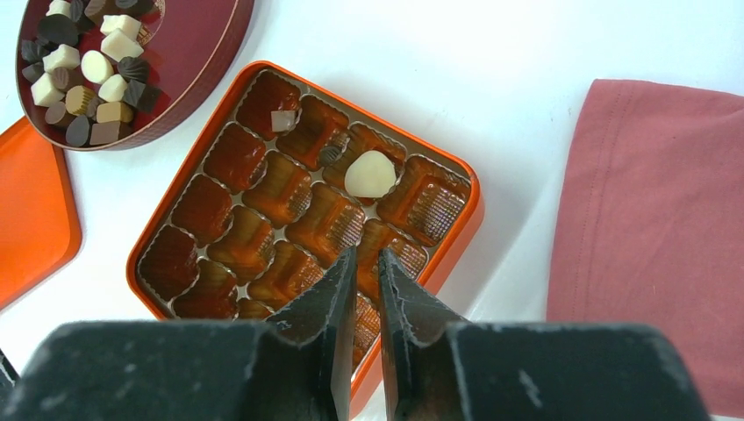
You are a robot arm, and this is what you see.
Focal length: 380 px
<question>0.1 m forward along the gripper axis — would that still leave it short of the chocolate located at <132, 67>?</question>
<answer>yes</answer>
<question>0.09 m forward along the gripper axis — would that still leave it short of the orange lid located at <39, 224>?</question>
<answer>yes</answer>
<question>If the end effector travels 0.6 m straight along where it's pointed, does it stop short of the dark red plate located at <192, 32>?</question>
<answer>no</answer>
<question>Sideways, where's the orange box located at <256, 219> compared to the fingertips? Measure in m. Positive means right.</question>
<answer>-0.079</answer>
<question>Along the tool's pointing axis, how far past the tip is the orange box located at <256, 219>? Measure in m.</question>
<answer>0.084</answer>
<question>Left/right offset of the chocolate located at <132, 67> with respect to the end effector? Measure in m. Use signs: + is right.</question>
<answer>-0.225</answer>
<question>how far is the dark red plate located at <192, 32> off the gripper centerline, left or right? Measure in m. Positive means right.</question>
<answer>-0.169</answer>
<question>Which direction and how far sideways to align the fingertips with the orange lid located at <39, 224>? Measure in m. Use signs: + is right.</question>
<answer>-0.332</answer>
